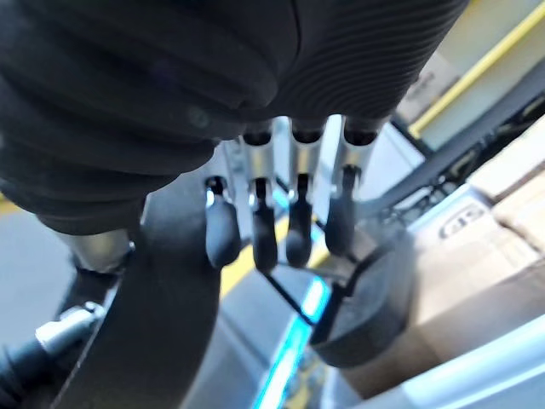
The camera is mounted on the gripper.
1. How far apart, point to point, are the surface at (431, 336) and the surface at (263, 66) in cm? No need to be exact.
33cm.
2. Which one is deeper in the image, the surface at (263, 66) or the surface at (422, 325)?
The surface at (422, 325).
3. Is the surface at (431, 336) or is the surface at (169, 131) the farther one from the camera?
The surface at (431, 336).
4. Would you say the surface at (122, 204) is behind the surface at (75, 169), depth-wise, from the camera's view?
Yes.
